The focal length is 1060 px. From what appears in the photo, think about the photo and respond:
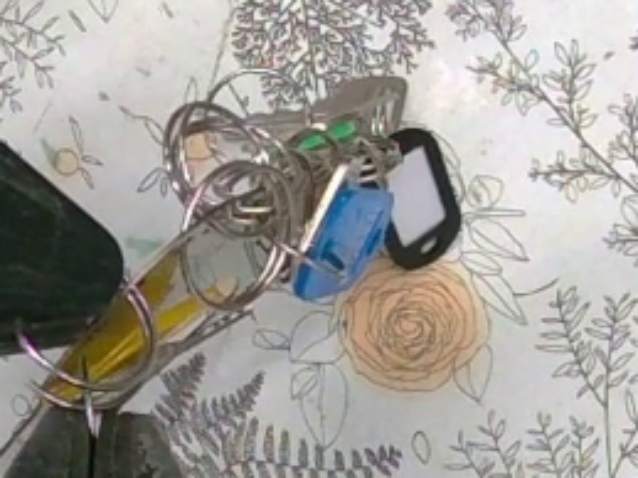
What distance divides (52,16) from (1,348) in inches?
8.24

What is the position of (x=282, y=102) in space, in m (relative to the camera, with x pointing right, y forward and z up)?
(-0.012, 0.308, 0.039)

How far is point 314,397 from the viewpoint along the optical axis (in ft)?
1.03

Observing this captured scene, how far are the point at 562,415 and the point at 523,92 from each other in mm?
88

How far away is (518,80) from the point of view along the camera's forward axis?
29.7cm

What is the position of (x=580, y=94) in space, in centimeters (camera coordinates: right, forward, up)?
(6.6, 29.5, 3.7)

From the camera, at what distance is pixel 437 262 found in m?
0.30

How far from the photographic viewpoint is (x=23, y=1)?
1.047 feet

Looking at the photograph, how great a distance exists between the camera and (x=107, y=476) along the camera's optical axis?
111 millimetres

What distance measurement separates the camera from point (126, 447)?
0.12 meters

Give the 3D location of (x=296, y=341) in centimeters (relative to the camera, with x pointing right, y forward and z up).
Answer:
(-0.8, 31.3, -3.0)

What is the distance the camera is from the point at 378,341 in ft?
1.01

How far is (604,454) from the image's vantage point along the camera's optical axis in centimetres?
30.1

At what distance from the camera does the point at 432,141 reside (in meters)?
0.30

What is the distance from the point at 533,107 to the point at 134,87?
112mm
